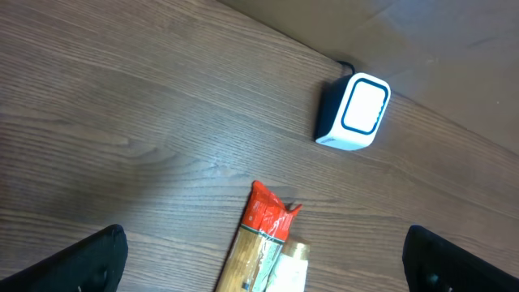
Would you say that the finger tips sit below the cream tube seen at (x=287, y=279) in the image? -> nope
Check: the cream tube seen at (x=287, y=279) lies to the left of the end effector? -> nope
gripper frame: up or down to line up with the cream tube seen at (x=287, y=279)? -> down
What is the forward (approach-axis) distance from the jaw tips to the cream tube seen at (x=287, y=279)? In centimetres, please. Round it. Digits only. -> 20
